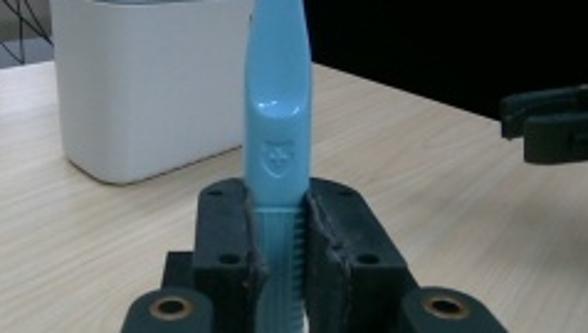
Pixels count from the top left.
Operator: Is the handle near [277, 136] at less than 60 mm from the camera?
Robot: No
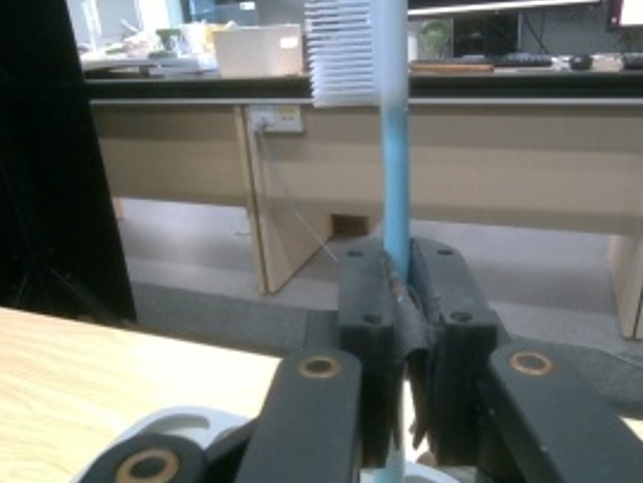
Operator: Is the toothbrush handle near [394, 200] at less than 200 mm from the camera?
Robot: Yes
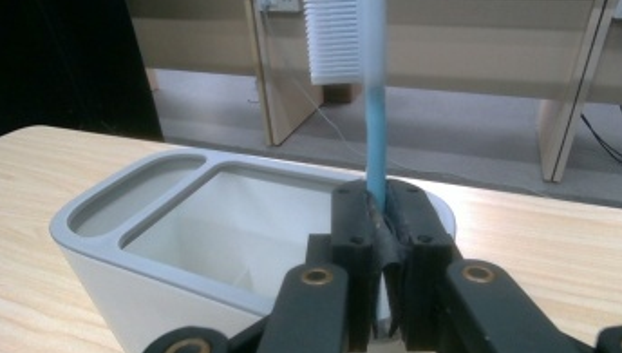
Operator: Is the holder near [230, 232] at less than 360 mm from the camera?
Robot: Yes
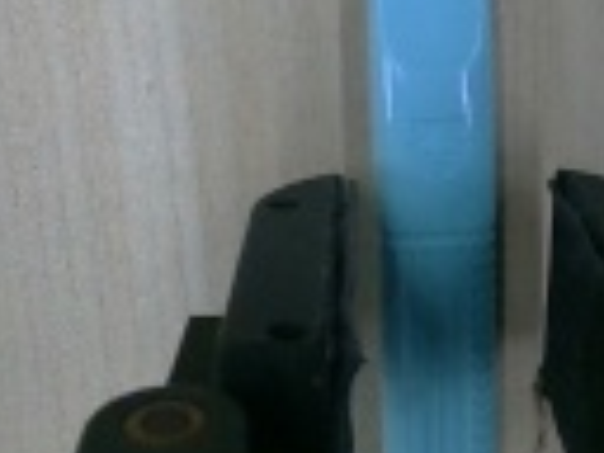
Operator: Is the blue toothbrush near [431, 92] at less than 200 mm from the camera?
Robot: Yes
